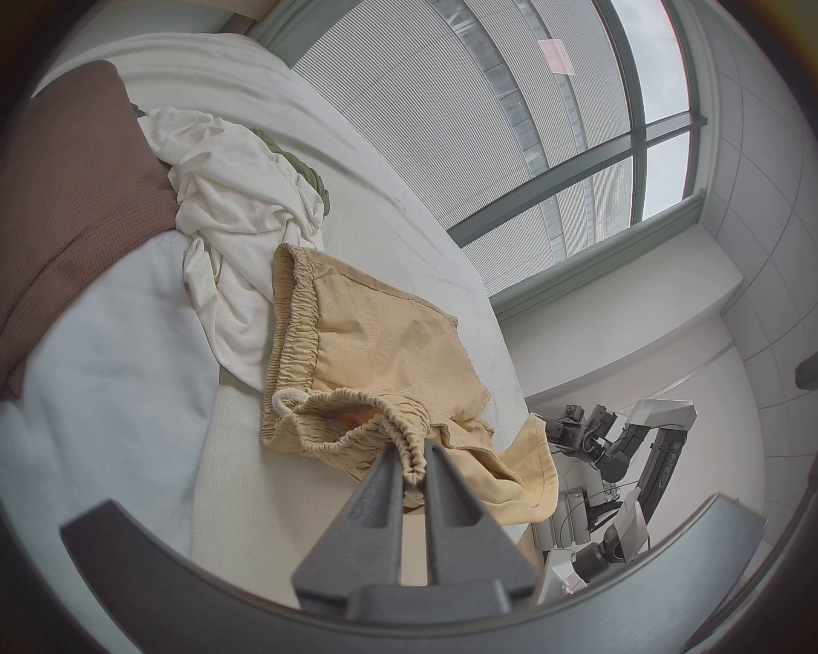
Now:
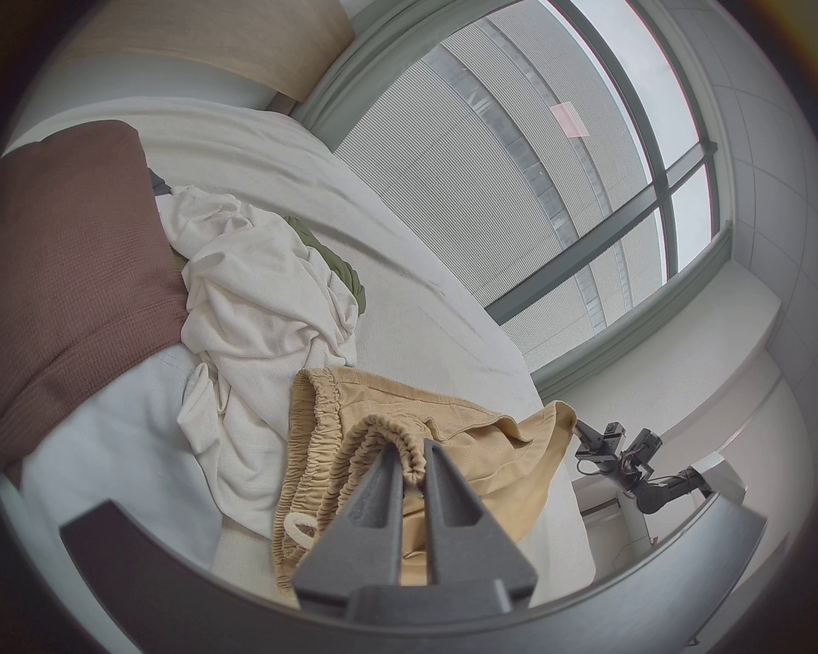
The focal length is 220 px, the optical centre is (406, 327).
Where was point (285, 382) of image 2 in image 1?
[267, 254]
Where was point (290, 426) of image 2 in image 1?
[274, 291]
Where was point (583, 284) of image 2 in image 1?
[548, 219]
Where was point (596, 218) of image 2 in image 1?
[570, 154]
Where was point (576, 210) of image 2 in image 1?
[551, 146]
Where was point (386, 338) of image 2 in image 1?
[350, 238]
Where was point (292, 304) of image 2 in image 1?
[269, 191]
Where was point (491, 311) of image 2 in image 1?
[452, 233]
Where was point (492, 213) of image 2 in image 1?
[460, 134]
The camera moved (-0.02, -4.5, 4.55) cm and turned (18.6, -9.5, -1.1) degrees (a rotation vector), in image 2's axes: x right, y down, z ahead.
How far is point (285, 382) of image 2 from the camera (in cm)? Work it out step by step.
In image 1: (267, 254)
Lens distortion: too large to triangulate
Depth by eye ≈ 14.0 cm
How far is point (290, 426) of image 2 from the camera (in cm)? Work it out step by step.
In image 1: (274, 291)
Lens distortion: too large to triangulate
Depth by eye ≈ 13.0 cm
